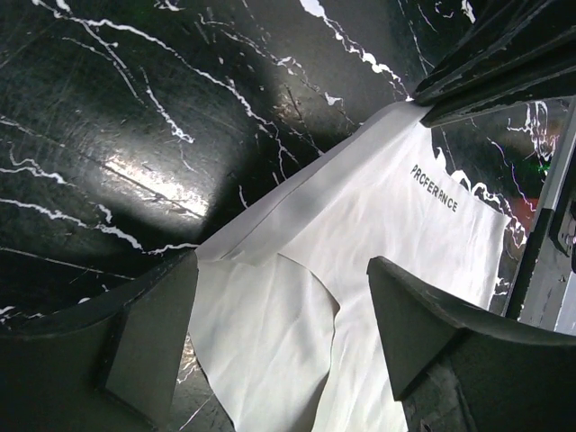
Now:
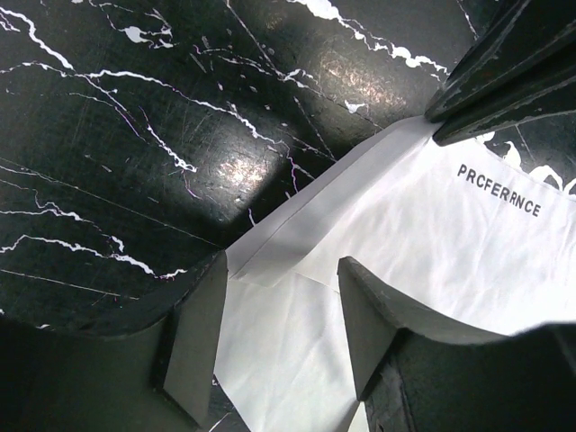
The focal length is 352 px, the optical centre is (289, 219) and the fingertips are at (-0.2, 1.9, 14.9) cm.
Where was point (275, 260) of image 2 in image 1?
[269, 238]
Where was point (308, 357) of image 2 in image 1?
[284, 339]
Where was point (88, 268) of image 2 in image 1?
[68, 240]
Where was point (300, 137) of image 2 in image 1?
[287, 121]
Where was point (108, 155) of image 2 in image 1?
[102, 113]
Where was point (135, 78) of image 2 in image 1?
[137, 35]
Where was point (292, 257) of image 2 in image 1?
[284, 237]
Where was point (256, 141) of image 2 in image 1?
[249, 119]
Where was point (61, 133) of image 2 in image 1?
[49, 81]
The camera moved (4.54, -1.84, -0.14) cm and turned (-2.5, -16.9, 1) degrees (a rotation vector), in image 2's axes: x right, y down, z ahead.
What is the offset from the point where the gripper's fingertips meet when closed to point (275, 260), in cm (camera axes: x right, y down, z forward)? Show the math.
Same point in image 1: (269, 238)
Lens distortion: small
Without the rotation = (269, 238) rotated by (2.5, 16.9, -1) degrees = (375, 222)
Shift in x = 375 - 275 = 100 px
Pixels from centre = 375 - 289 = 86 px
Depth = (focal length * move right - pixels from centre * move ahead) / shift = (352 * 4.54 - 86 * (-0.14)) / 100 = (1598.08 - (-12.04)) / 100 = 1610.12 / 100 = 16.1 cm
Right of the camera = (x - centre x) * depth / focal length = (275 - 289) * 16.1 / 352 = -0.6 cm
Down from the camera = (y - centre y) * depth / focal length = (260 - 219) * 16.1 / 352 = 1.9 cm
From the fingertips = (right, down, depth) - fingertips = (-0.6, 1.9, 16.1) - (-0.2, 1.9, 14.9) = (-0.4, 0.0, 1.2) cm
If I closed now, would that point be between the fingertips? maybe
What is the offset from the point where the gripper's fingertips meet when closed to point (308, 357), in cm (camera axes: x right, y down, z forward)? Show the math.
Same point in image 1: (284, 339)
Lens distortion: small
Without the rotation = (284, 339) rotated by (2.5, 16.9, -1) degrees = (392, 326)
Shift in x = 392 - 308 = 84 px
Pixels from centre = 392 - 289 = 103 px
Depth = (focal length * move right - pixels from centre * move ahead) / shift = (352 * 4.54 - 103 * (-0.14)) / 84 = (1598.08 - (-14.42)) / 84 = 1612.5 / 84 = 19.2 cm
Right of the camera = (x - centre x) * depth / focal length = (308 - 289) * 19.2 / 352 = 1.0 cm
Down from the camera = (y - centre y) * depth / focal length = (357 - 219) * 19.2 / 352 = 7.5 cm
From the fingertips = (right, down, depth) - fingertips = (1.0, 7.5, 19.2) - (-0.2, 1.9, 14.9) = (1.2, 5.6, 4.3) cm
If I closed now, would that point be between the fingertips? no
